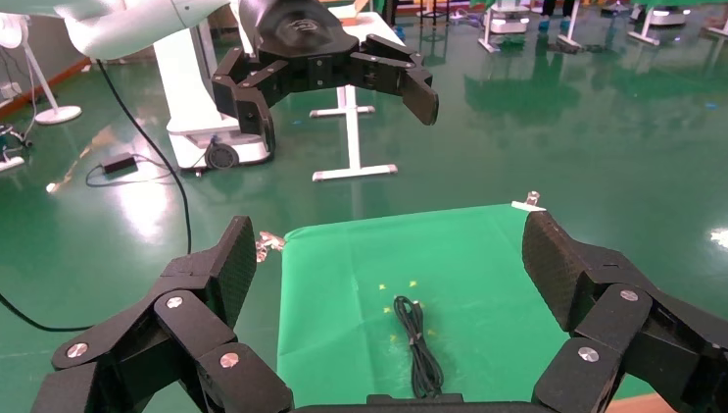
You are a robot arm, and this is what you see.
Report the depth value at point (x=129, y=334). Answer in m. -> 0.093 m
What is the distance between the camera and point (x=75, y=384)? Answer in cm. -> 7.7 cm
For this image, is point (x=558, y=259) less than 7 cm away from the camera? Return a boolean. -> false
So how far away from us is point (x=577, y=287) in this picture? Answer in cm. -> 11.5 cm
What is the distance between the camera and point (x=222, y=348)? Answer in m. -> 0.085 m
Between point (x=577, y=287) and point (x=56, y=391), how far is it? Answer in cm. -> 11.9 cm
